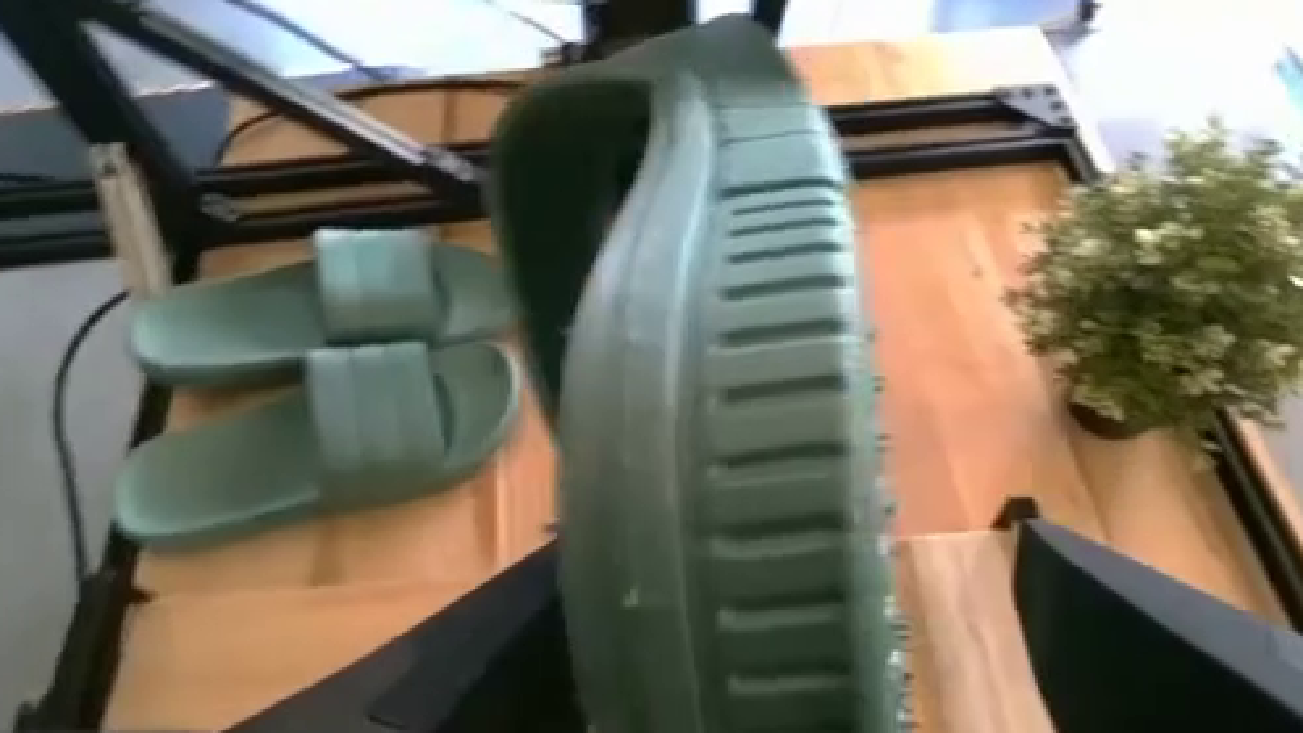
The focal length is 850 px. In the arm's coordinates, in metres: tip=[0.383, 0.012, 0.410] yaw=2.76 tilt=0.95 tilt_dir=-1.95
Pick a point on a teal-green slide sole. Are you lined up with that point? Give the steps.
Teal-green slide sole: pixel (702, 355)
Going straight down, the gripper lands at: (826, 555)
Offset right in the picture ≈ -0.014 m
Offset up in the picture ≈ -0.002 m
Picture right, in the arm's axes = (cos(yaw), sin(yaw)) = (cos(2.76), sin(2.76)) = (-0.928, 0.372)
Picture up, in the arm's axes = (-sin(yaw), cos(yaw)) = (-0.372, -0.928)
Move = offset right × picture right + offset up × picture up = -0.014 × (-0.928, 0.372) + (-0.002) × (-0.372, -0.928) = (0.014, -0.003) m
New position = tip + move = (0.383, 0.012) + (0.014, -0.003) = (0.397, 0.009) m
Distance to move = √(0.014² + (-0.003)²) = 0.014 m
Lined up (within 0.02 m)? 0.014 < 0.02, so yes
